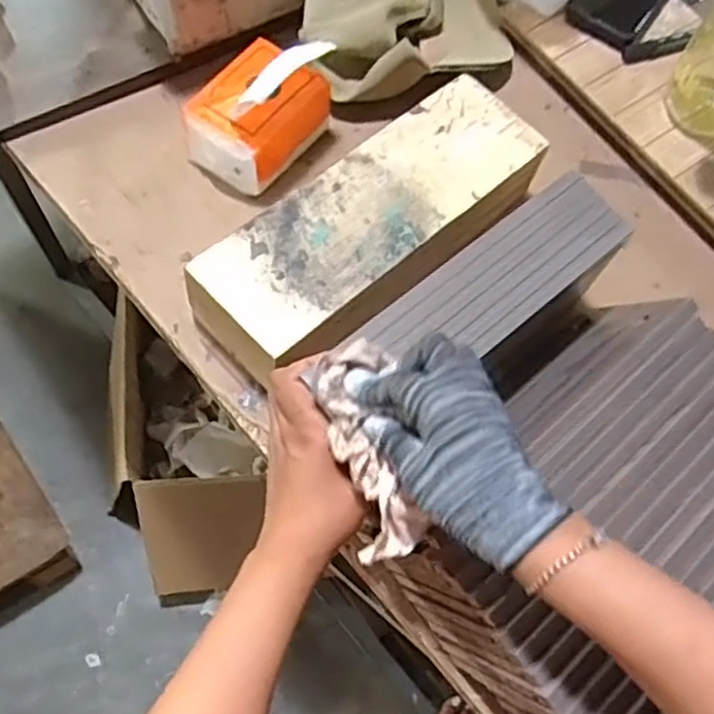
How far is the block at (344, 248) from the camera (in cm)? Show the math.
Endpoints: (211, 337), (527, 122)
Actual span ≈ 33.7 cm
Span in pixels = sqrt((527 - 211)^2 + (337 - 122)^2) = 382 px
Focal length ≈ 720 px
Depth = focal length * actual span / span in pixels = 720 * 33.7 / 382 = 63.5 cm
